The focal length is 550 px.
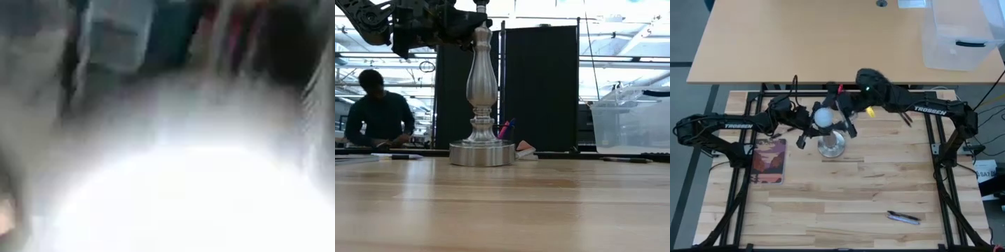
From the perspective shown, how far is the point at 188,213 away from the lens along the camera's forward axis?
0.242 ft

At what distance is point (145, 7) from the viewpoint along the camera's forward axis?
245.9 cm

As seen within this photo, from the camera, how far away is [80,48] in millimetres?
2571

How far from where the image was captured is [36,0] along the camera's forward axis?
2.958 metres

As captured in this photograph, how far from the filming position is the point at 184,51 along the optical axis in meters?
2.567
